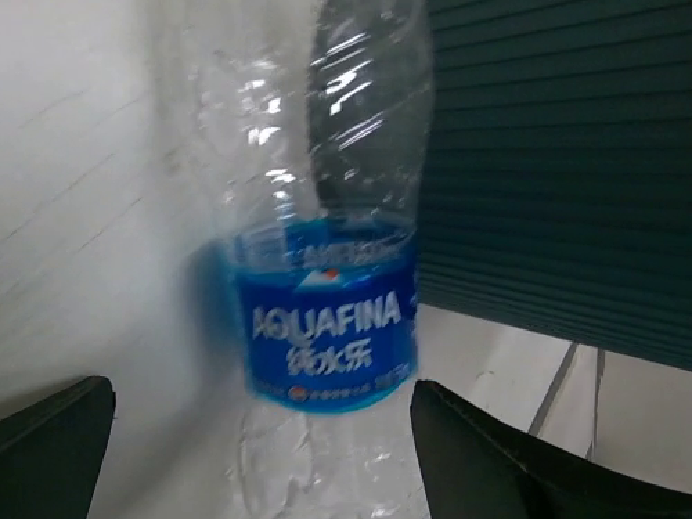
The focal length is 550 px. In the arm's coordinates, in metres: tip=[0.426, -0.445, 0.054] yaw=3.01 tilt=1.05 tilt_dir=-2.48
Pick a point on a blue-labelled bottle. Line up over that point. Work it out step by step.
Blue-labelled bottle: pixel (330, 331)
Going straight down, the gripper lands at: (257, 390)
Gap right in the image: about 0.006 m
Gap up in the image: about 0.018 m
Image right, in the arm's axes = (cos(yaw), sin(yaw)) = (cos(3.01), sin(3.01)) = (-0.991, 0.131)
Image up, in the arm's axes = (-sin(yaw), cos(yaw)) = (-0.131, -0.991)
Move = gap right * image right + gap up * image up = 0.006 * (-0.991, 0.131) + 0.018 * (-0.131, -0.991) = (-0.008, -0.017) m
Goal = tip + move = (0.426, -0.445) + (-0.008, -0.017) = (0.418, -0.462) m
Length of the move = sqrt((-0.008)^2 + (-0.017)^2) = 0.019 m
Lined up before moving (within 0.02 m)? 0.019 < 0.02, so yes
